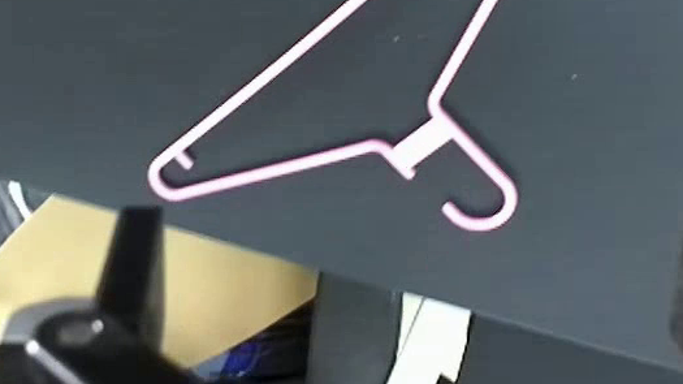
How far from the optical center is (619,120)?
68.7cm

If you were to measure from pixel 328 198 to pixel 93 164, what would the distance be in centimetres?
20.3

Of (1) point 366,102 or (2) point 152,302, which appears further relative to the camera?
(1) point 366,102

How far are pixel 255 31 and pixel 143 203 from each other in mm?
192

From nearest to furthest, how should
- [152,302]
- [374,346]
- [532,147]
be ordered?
[152,302]
[532,147]
[374,346]

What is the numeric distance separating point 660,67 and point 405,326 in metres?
0.382

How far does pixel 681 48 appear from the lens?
0.655m

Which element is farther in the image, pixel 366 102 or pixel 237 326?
pixel 237 326

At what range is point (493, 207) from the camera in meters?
0.738

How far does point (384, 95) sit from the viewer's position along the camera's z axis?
0.709 metres

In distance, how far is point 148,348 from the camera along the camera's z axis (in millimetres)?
114

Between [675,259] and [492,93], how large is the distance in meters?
0.185

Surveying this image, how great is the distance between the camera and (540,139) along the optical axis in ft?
2.311

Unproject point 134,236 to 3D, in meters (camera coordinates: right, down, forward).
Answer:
(-0.032, 0.007, 0.144)

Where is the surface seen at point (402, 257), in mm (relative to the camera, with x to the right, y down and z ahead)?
(47, 51, 774)

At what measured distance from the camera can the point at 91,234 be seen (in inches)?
37.64

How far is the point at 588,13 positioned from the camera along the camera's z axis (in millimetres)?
654

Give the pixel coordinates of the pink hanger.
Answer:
(424, 146)
